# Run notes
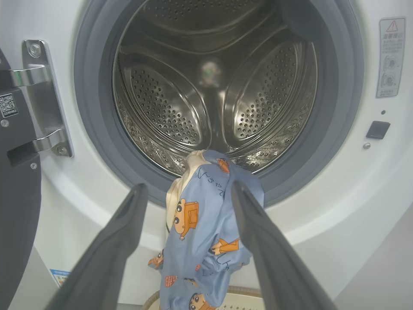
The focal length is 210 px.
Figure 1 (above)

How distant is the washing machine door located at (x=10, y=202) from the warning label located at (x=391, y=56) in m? Somewhere around 0.443 m.
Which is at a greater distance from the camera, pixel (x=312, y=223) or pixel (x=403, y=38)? It would be pixel (x=312, y=223).
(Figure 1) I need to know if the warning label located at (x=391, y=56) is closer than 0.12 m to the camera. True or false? False.
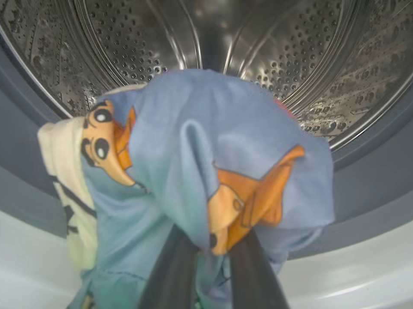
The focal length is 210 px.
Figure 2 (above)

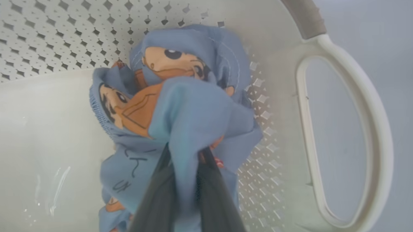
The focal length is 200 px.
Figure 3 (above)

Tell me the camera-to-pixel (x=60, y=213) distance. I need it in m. Depth: 0.189 m.
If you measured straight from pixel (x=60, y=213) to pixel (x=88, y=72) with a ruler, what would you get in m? They're about 0.147 m apart.
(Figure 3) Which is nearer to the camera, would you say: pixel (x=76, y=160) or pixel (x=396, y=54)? Pretty sure it's pixel (x=76, y=160).
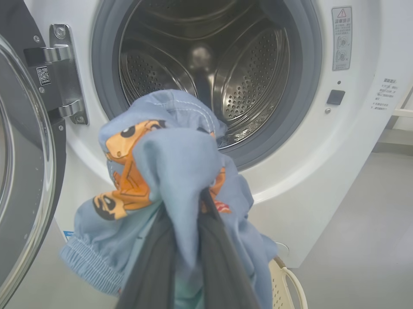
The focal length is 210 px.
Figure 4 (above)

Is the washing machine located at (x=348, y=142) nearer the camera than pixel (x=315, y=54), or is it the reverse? Pixel (x=315, y=54) is closer to the camera.
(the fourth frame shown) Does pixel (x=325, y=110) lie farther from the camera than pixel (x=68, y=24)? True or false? True.
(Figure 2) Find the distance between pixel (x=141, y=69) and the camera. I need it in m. Maybe 0.439 m.
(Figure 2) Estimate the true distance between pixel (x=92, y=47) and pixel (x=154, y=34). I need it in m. I get 0.118 m.
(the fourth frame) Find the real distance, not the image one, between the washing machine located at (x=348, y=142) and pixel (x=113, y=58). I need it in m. Estimated: 0.407 m.
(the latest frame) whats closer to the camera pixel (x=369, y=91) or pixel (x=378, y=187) It looks like pixel (x=369, y=91) is nearer.
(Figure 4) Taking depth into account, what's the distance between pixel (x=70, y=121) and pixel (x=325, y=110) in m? Looks like 0.423 m.
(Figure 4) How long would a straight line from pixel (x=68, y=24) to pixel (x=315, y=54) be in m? They're about 0.350 m apart.
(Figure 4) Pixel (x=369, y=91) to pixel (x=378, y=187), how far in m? My estimate is 0.872 m.
